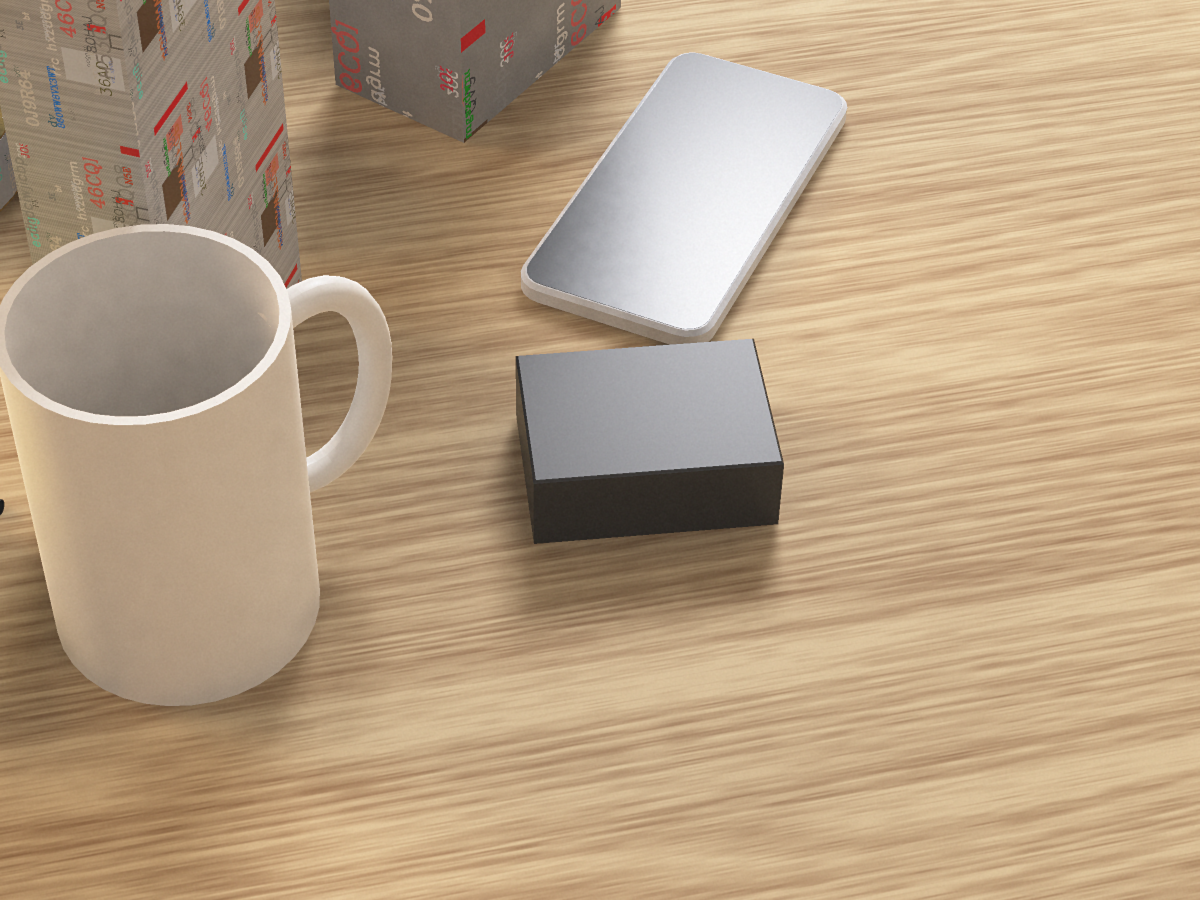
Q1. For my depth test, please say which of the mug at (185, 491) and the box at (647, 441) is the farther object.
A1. box

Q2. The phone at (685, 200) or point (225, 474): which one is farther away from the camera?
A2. phone at (685, 200)

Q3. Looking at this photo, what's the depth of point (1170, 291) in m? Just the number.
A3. 0.827

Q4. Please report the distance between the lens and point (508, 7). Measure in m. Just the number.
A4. 0.862

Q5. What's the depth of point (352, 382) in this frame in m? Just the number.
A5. 0.791

